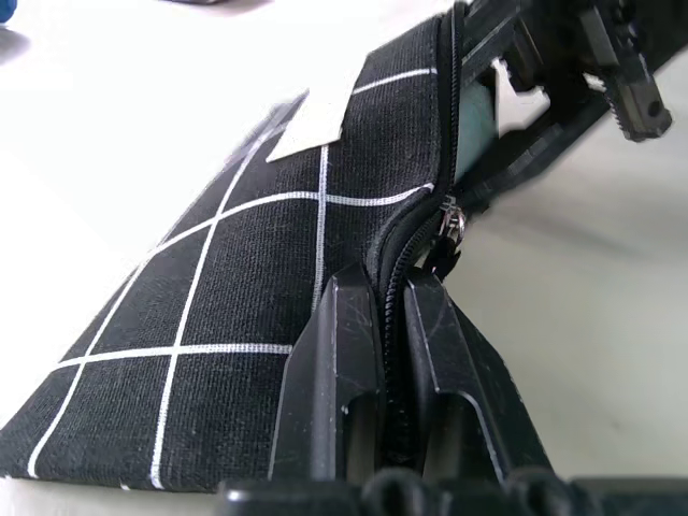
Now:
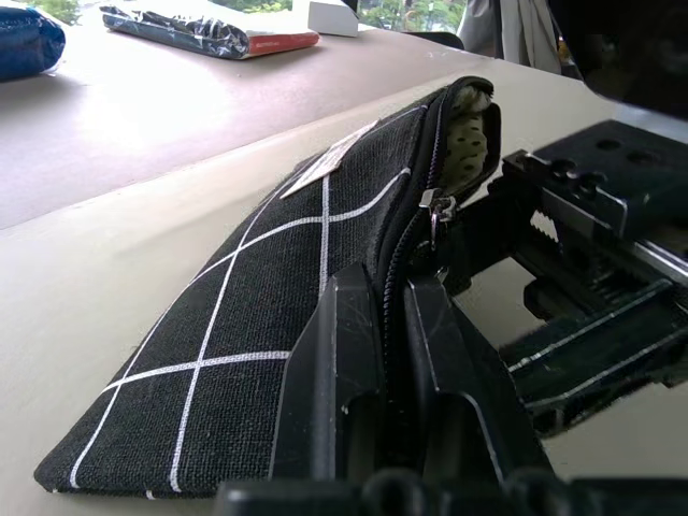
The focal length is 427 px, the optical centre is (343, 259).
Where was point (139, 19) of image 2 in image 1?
out of view
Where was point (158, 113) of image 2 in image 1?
[131, 62]
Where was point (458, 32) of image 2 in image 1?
out of view
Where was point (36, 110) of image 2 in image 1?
out of view
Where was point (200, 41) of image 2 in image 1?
out of view
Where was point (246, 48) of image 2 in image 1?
out of view
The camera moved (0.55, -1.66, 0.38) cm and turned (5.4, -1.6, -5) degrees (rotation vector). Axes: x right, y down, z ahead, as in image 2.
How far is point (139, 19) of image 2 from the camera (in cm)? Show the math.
Same point in image 1: out of view, so can't triangulate
Depth by eye: about 47.0 cm
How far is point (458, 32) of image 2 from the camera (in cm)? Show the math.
Same point in image 1: out of view, so can't triangulate
Depth by eye: about 102.4 cm
